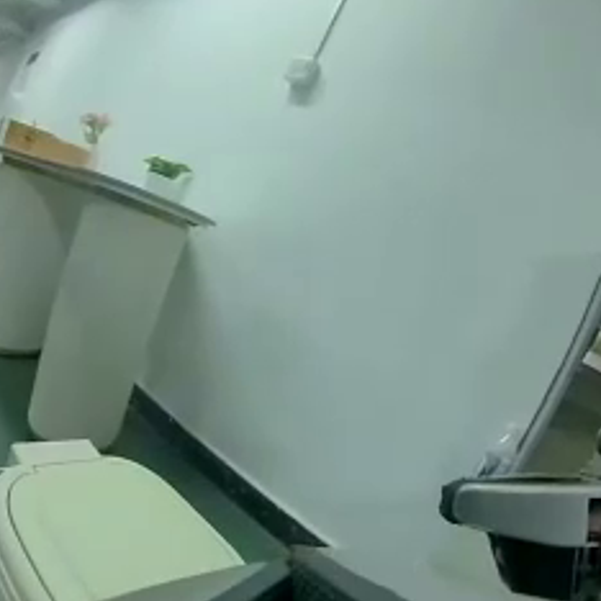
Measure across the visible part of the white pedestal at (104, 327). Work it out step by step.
True size ≈ 28.3 cm
Endpoints: (52, 310), (147, 342)
Size in pixels = √((147 - 52)² + (342 - 310)²) = 100 px
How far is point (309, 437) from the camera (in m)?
1.097
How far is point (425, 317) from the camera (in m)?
0.940
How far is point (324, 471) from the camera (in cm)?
106.6
